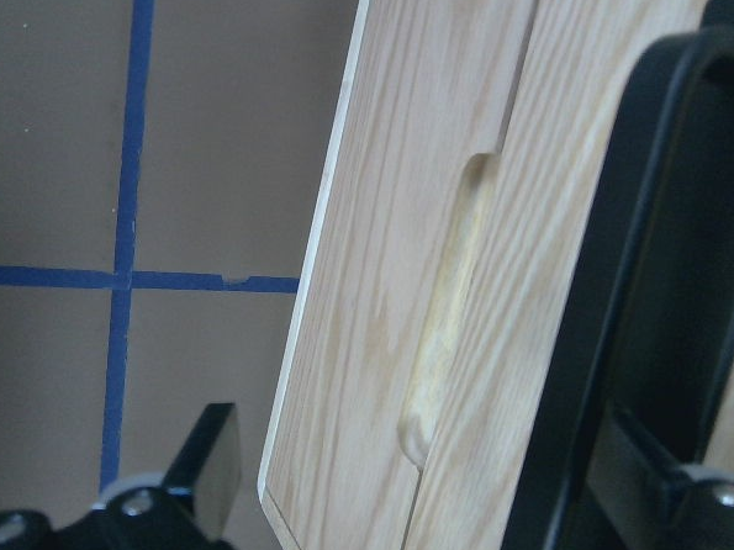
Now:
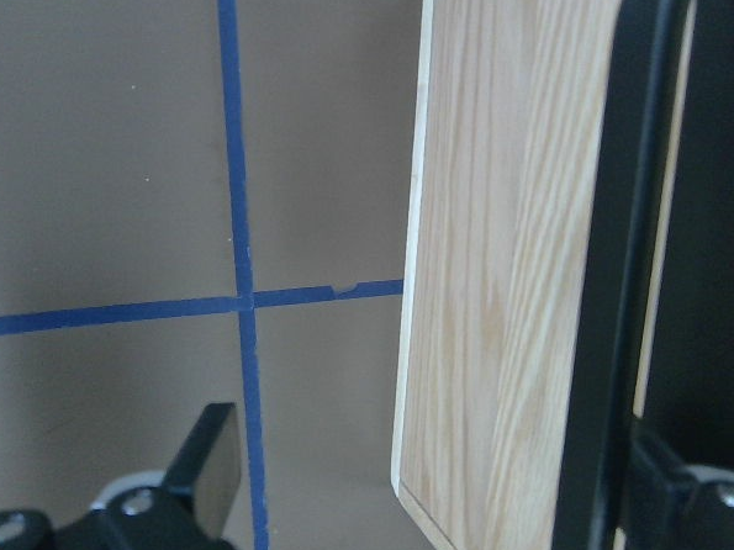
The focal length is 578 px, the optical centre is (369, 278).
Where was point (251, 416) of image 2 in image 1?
[111, 403]
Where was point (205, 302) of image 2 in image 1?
[76, 273]
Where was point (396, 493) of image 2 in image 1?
[260, 500]
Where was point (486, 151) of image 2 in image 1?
[396, 160]
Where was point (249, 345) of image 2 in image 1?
[120, 327]
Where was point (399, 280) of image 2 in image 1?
[293, 279]
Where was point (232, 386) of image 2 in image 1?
[94, 369]
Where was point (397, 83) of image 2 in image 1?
[321, 76]
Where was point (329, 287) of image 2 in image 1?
[219, 277]
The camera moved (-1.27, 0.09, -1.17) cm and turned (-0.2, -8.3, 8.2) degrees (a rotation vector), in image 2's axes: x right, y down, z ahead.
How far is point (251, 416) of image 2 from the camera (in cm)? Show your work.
Match in image 1: (111, 403)
Lens distortion: small
Corrected for the turn = (111, 403) rotated by (0.2, 8.3, -8.2) degrees = (225, 423)
Parallax in x = 225 - 251 = -26 px
Pixels from centre = 225 - 369 = -144 px
Depth = (focal length * move right - pixels from centre * move ahead) / parallax = (578 * (-1.27) - (-144) * (-1.17)) / (-26) = (-734.06 - 168.48) / (-26) = -902.54 / (-26) = 34.7 cm
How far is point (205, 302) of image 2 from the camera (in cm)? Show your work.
Match in image 1: (76, 273)
Lens distortion: small
Corrected for the turn = (76, 273) rotated by (0.2, 8.3, -8.2) degrees = (176, 305)
Parallax in x = 176 - 205 = -29 px
Pixels from centre = 176 - 369 = -193 px
Depth = (focal length * move right - pixels from centre * move ahead) / parallax = (578 * (-1.27) - (-193) * (-1.17)) / (-29) = (-734.06 - 225.81) / (-29) = -959.87 / (-29) = 33.1 cm
